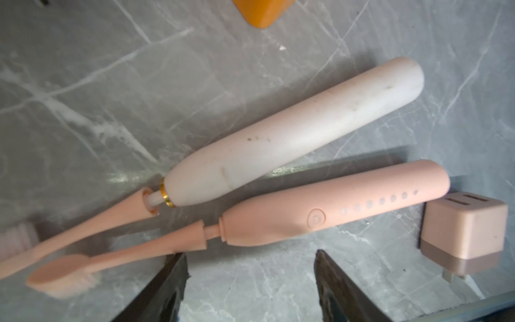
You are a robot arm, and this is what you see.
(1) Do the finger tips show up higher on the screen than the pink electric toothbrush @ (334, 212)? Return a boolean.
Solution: false
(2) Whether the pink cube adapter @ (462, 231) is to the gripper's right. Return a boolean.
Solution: true
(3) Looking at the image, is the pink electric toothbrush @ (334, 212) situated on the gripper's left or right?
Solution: right
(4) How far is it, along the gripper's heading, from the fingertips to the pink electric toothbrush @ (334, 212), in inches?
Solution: 0.5 in
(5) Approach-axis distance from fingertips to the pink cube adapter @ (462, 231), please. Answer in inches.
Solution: 0.9 in
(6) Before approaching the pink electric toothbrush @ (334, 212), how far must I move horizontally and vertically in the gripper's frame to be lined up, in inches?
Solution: right by 1.7 in, up by 0.8 in
